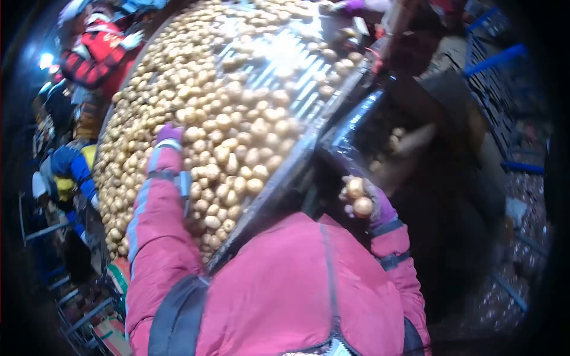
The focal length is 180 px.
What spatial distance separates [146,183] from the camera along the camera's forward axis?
31.6 cm

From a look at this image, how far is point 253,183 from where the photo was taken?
527 millimetres

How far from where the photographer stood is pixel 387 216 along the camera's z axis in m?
0.358

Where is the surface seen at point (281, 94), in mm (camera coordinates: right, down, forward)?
(4, -259, 511)

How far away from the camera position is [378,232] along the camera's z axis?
1.192 feet

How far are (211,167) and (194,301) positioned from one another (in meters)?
0.406

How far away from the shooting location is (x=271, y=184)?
1.689ft

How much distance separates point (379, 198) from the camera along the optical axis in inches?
14.48

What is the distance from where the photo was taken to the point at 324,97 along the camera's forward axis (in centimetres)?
50.4

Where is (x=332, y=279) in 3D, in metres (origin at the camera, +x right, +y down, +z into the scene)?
(0.065, 0.124, 0.197)

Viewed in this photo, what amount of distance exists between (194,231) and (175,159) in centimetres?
27.1

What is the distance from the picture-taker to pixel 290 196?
4.402 ft

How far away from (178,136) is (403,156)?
2.555 ft

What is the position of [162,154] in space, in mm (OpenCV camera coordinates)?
(-289, -64, 380)

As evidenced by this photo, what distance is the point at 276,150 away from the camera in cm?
52.6
